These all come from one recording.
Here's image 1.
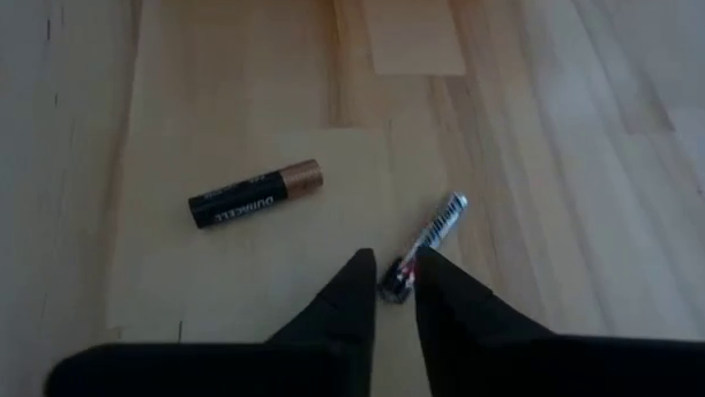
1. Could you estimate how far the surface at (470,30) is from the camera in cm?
17.4 cm
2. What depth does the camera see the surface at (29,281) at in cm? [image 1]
10.6 cm
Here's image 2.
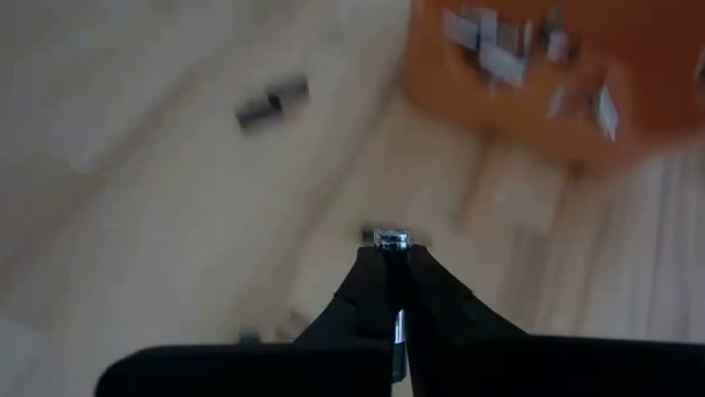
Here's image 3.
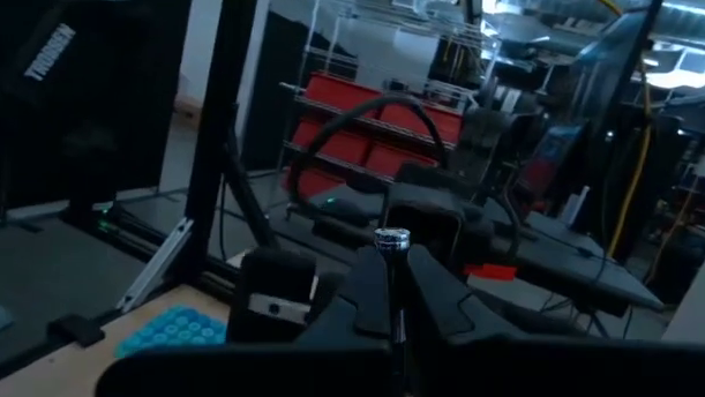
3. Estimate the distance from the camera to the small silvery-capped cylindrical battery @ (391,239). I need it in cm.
10.1 cm
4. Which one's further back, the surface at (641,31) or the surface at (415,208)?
The surface at (641,31)
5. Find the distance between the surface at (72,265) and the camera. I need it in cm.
182.8 cm
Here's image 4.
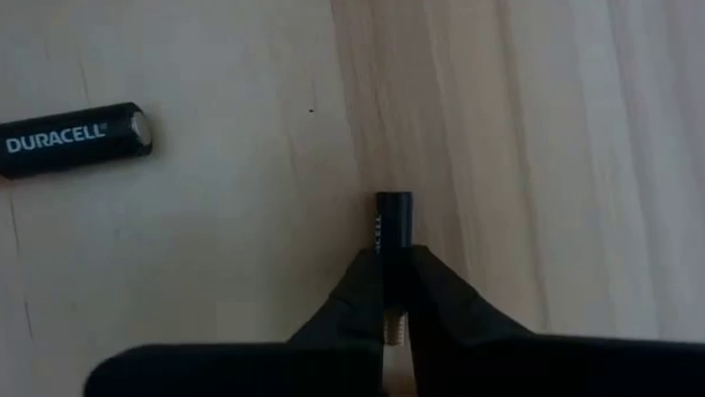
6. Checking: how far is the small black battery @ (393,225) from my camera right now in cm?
10.2 cm
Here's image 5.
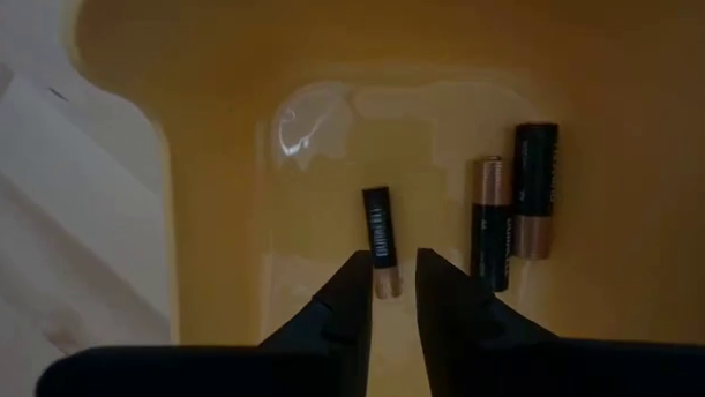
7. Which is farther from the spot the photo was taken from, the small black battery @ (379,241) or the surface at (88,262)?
The surface at (88,262)
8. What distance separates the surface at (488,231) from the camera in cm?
13.8 cm
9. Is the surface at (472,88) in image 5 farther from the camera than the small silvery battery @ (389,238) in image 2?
Yes
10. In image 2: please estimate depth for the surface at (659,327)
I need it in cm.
22.8 cm
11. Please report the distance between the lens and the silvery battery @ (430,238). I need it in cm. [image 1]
13.0 cm
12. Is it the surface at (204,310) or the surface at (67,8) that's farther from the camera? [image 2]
The surface at (67,8)
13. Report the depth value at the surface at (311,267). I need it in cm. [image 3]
20.7 cm
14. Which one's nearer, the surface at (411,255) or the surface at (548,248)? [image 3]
The surface at (411,255)
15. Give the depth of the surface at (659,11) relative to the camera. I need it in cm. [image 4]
11.5 cm
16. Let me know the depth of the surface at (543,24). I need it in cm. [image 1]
18.4 cm
